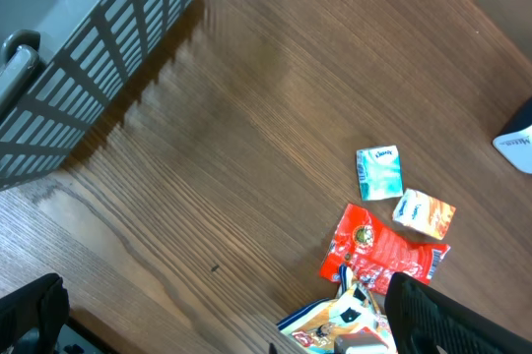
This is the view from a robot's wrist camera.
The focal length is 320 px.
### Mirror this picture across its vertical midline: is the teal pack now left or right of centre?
Left.

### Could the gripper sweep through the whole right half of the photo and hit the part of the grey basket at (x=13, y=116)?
No.

